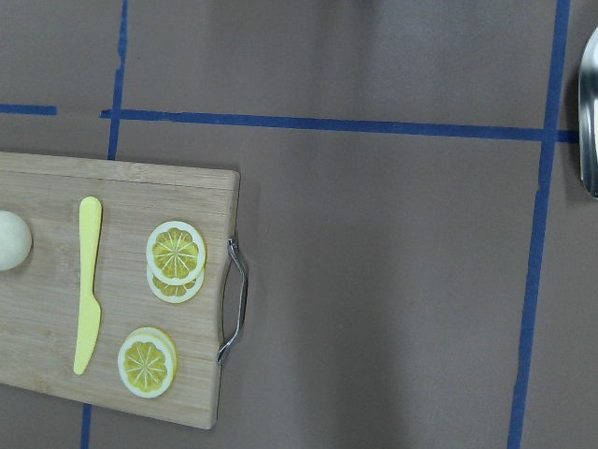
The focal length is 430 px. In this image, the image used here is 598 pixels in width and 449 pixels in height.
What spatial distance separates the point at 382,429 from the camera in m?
0.380

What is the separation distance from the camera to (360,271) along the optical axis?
0.385 metres

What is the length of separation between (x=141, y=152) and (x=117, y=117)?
0.153 ft

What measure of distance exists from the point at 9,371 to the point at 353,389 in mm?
355

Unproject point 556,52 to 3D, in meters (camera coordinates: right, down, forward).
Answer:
(0.209, -0.139, 0.351)

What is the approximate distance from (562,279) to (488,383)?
10.5cm

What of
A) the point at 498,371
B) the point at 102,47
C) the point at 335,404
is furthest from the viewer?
the point at 102,47

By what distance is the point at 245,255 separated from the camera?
40.8cm

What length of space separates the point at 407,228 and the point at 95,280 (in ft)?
0.993

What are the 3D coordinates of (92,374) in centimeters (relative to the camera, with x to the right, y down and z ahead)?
(-20.5, 14.9, 42.5)

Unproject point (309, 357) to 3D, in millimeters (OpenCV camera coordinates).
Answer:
(9, 123, 394)

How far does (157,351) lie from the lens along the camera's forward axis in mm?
402

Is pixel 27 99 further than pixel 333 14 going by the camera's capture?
Yes

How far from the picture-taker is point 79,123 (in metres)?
0.449

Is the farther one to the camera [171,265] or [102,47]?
[102,47]

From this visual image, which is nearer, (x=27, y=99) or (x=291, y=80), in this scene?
(x=291, y=80)

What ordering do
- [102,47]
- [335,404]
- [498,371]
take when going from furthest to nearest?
1. [102,47]
2. [335,404]
3. [498,371]

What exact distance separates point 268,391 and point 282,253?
0.130m

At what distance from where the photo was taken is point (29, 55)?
0.463 meters

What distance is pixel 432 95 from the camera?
37.2 cm

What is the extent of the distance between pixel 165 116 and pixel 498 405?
1.310 ft

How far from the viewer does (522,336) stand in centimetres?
35.5

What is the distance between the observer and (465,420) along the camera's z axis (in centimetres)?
36.5
